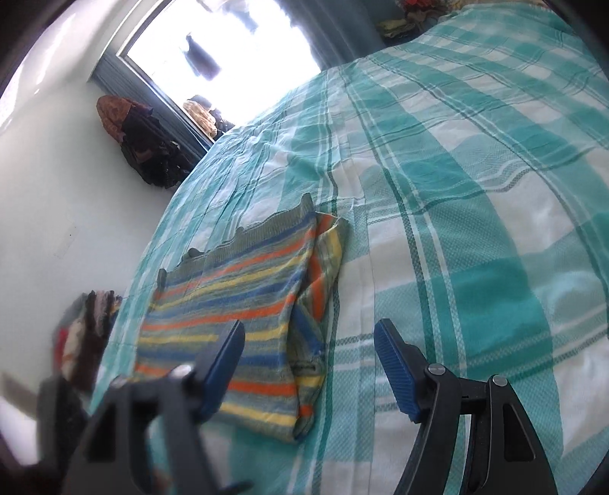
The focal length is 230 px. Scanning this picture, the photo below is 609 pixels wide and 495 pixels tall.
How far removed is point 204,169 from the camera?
95.8 centimetres

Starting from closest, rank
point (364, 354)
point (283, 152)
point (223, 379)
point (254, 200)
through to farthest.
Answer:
point (223, 379) < point (364, 354) < point (254, 200) < point (283, 152)

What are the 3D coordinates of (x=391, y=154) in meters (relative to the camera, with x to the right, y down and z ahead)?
(0.121, -0.155, 0.298)

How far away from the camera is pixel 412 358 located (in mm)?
79

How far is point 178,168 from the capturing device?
199.5 cm

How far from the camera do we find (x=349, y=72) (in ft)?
2.488

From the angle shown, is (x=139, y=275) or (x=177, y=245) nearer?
(x=177, y=245)

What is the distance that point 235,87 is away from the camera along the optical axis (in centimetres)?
221.4

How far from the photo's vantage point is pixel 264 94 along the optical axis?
2166mm

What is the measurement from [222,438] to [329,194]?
12.50 inches

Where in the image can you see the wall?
(95,190)

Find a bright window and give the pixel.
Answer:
[228,57]

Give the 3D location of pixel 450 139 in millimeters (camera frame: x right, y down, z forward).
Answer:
(199, -170, 250)

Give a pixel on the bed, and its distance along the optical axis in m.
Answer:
(146, 279), 0.587 m

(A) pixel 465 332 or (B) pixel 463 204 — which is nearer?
(A) pixel 465 332

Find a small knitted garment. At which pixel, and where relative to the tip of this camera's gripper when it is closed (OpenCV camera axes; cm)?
[236,297], offset (-9.1, 0.9, 15.4)

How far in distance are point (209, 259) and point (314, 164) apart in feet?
0.781

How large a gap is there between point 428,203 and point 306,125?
0.458m

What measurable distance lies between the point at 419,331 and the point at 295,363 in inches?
4.11

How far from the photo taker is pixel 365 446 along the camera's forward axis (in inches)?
4.69

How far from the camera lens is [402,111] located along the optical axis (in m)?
0.362
